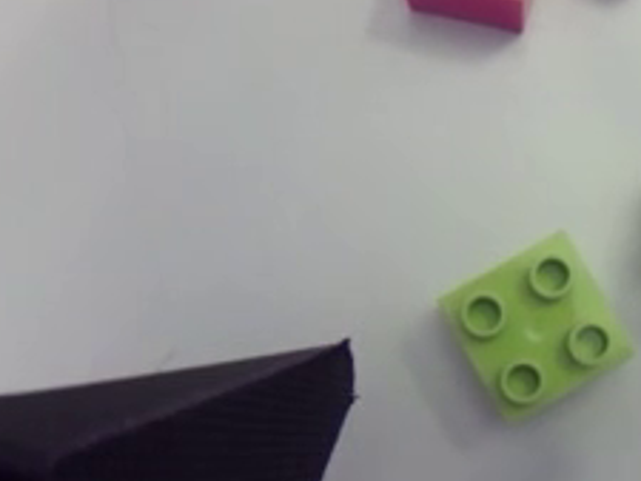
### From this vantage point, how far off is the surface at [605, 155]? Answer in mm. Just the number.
144

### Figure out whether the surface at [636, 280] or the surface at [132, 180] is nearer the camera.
surface at [636, 280]

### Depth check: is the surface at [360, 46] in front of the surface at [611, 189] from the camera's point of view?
No

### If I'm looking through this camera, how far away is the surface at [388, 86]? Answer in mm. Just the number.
163

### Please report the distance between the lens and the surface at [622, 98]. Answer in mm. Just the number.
144

